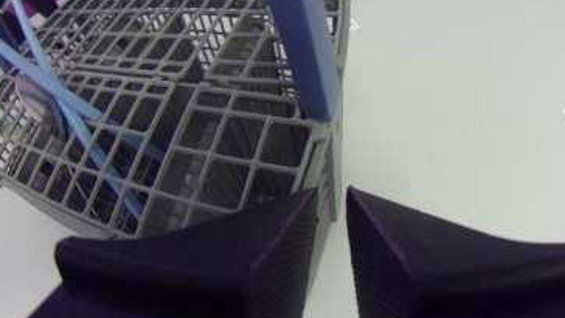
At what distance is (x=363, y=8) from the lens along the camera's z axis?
1.102 feet

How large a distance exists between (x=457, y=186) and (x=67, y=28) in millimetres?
283

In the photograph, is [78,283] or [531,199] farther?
[531,199]

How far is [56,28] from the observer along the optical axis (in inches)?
7.29

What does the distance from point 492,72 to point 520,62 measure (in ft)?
0.126

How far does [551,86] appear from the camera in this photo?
252 millimetres

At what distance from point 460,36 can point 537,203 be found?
0.599 ft

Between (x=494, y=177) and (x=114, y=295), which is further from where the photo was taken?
(x=494, y=177)

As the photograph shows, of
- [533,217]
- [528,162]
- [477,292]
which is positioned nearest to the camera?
[477,292]

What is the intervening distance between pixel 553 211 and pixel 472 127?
9.4cm

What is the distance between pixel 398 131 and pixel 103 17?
0.223m

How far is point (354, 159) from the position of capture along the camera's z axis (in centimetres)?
25.2

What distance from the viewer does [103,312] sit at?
0.142 feet

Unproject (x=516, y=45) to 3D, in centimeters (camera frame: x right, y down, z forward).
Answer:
(23.1, -10.7, 28.2)

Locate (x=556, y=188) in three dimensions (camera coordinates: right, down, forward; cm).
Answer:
(20.3, 3.1, 20.8)

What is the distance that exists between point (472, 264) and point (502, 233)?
205 mm

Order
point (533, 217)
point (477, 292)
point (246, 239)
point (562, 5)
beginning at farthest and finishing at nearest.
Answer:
point (562, 5)
point (533, 217)
point (246, 239)
point (477, 292)

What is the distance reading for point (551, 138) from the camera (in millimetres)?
228

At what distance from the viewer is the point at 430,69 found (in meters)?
0.283

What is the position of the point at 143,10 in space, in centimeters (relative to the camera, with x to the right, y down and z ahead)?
(-8.7, -8.5, 18.7)

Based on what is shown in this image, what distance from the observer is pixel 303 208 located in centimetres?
8.3

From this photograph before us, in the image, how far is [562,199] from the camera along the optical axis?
203 millimetres

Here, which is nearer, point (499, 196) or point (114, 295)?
point (114, 295)
